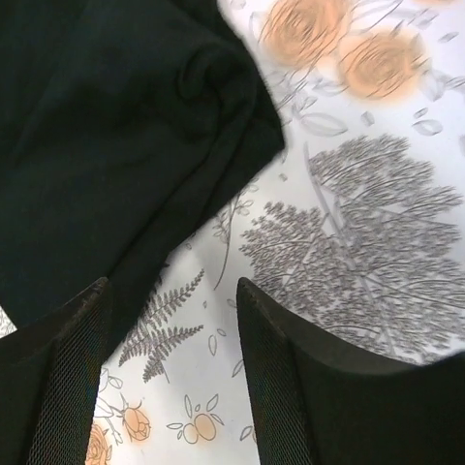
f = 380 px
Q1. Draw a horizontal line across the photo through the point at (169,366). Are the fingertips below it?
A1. No

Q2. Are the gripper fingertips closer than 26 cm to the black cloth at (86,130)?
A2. Yes

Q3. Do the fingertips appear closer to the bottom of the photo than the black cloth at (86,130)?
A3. Yes

